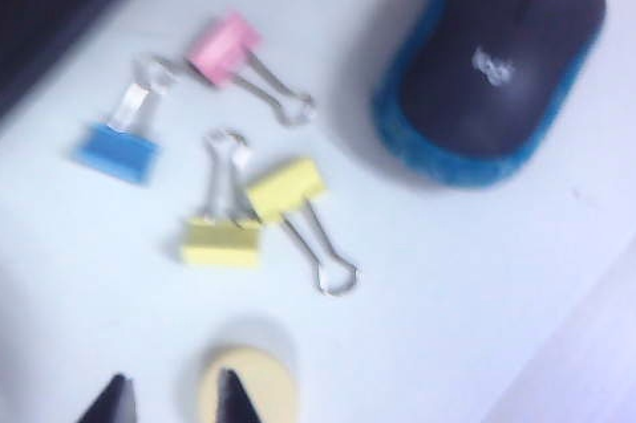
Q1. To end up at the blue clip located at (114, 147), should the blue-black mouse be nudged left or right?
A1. left

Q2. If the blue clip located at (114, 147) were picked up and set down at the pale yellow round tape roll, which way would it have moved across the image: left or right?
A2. right

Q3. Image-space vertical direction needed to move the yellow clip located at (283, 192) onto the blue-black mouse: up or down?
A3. up

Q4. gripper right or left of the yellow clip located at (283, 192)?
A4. left

